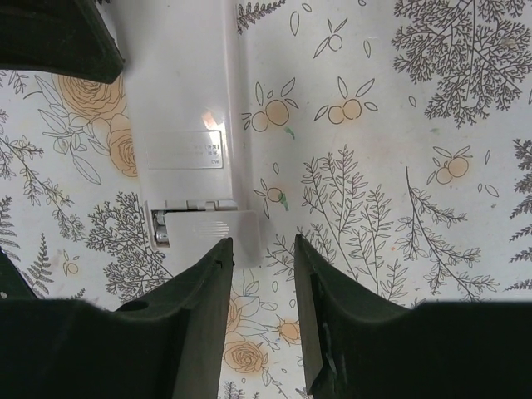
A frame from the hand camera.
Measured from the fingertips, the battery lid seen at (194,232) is 40mm away.
